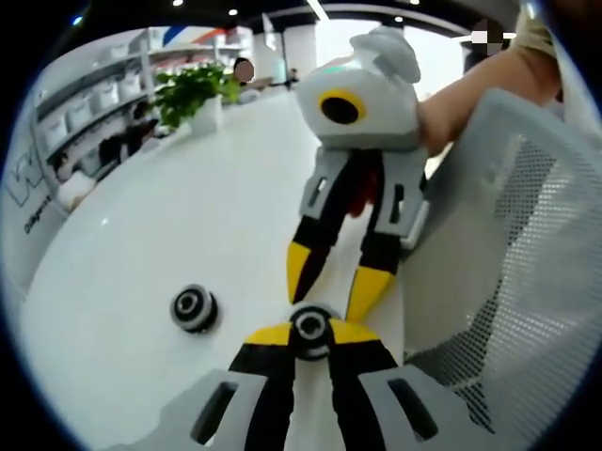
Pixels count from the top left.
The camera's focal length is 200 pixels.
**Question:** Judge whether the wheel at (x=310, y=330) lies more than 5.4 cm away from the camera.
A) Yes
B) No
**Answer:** A)

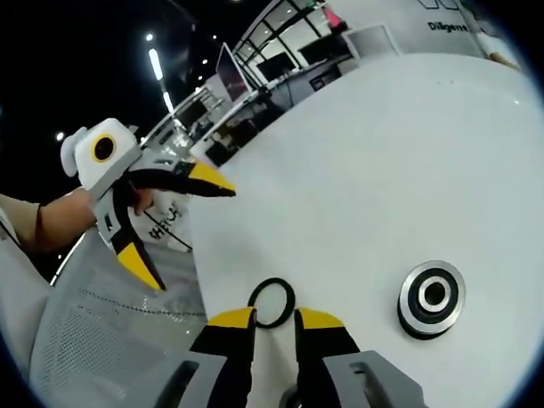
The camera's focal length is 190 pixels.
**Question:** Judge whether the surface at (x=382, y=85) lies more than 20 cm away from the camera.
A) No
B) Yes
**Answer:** B)

